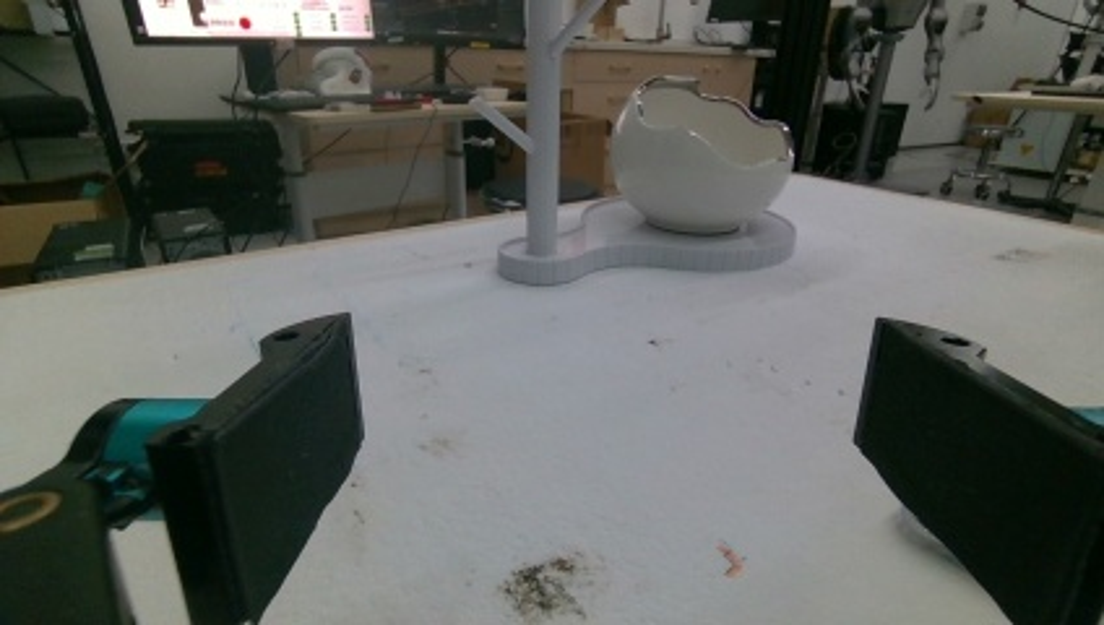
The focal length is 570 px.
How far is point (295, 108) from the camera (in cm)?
137.7
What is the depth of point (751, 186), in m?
0.38
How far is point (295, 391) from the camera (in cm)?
7.4
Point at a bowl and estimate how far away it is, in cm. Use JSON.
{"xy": [699, 157], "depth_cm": 37.4}
